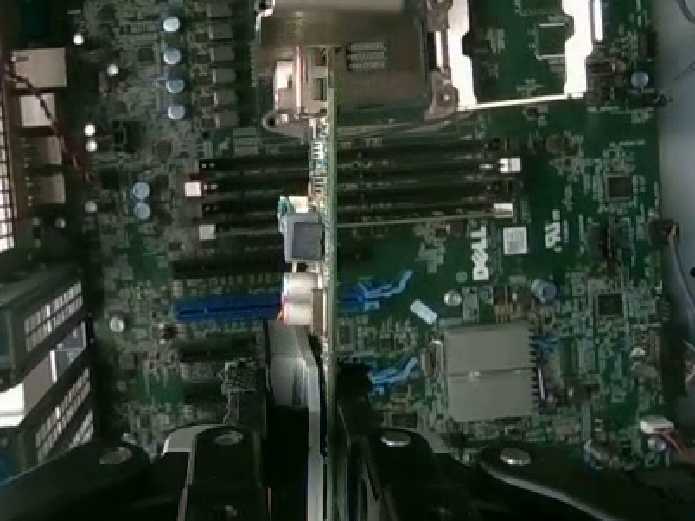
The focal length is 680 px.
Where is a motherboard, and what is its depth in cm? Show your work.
Location: (493, 253)
Edge pixels: (28, 182), (657, 160)
Size in pixels = sqrt((657 - 28)**2 + (182 - 160)**2) = 629 px
Actual size ~ 30.5 cm
Depth = focal length * actual size / size in pixels = 680 * 30.5 / 629 = 33.0 cm
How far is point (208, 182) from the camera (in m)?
0.33
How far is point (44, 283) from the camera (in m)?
0.27
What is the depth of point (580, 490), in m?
0.09
